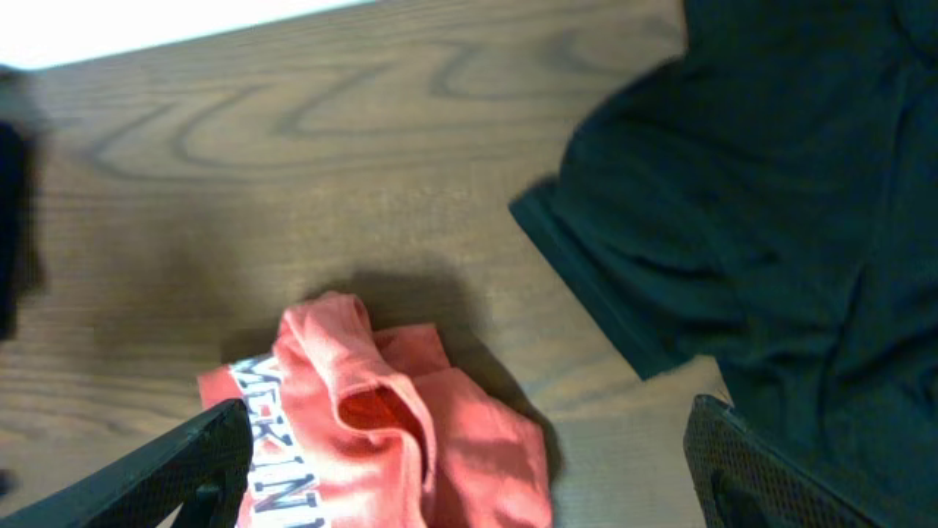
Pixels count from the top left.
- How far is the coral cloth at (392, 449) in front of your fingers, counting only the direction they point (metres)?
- 0.131 metres.
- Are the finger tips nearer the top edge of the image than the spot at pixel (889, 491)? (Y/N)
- Y.
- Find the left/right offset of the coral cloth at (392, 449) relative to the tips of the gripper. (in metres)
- 0.042 metres left.
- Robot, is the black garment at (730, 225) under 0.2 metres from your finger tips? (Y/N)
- N.
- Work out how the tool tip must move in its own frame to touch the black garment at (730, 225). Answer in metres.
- 0.171 metres right, then 0.035 metres down, then 0.219 metres forward.
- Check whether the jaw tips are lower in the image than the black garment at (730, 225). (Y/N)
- Y.
